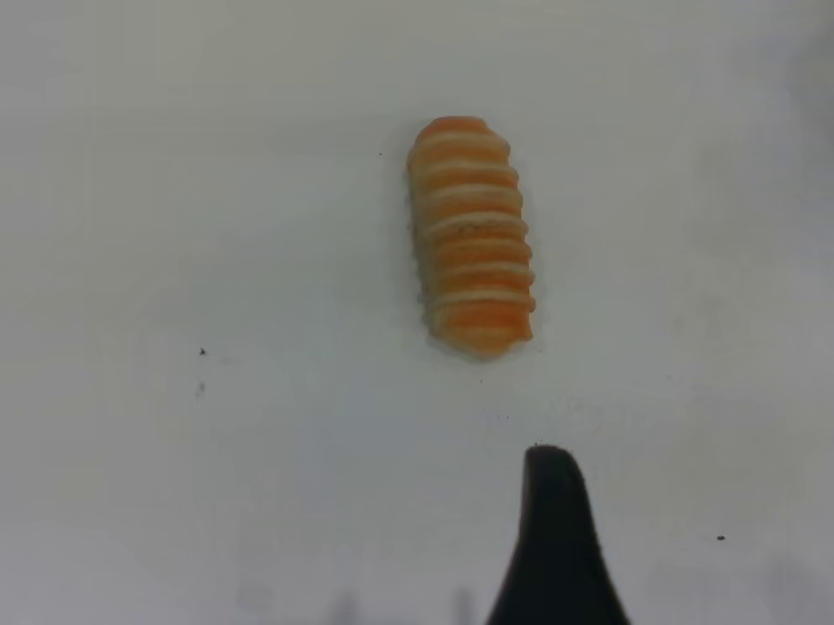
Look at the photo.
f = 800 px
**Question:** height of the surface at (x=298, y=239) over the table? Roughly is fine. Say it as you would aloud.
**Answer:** zero inches

